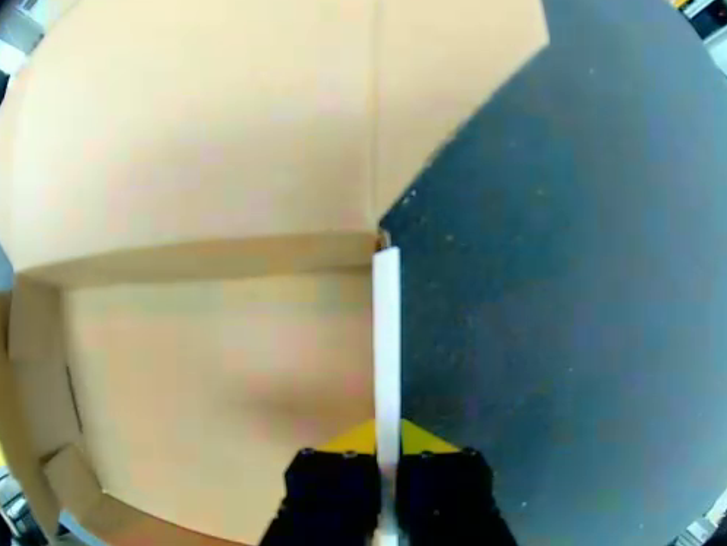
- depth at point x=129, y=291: 11.0 cm
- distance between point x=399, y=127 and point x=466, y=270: 6.0 cm
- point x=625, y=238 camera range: 10.1 cm
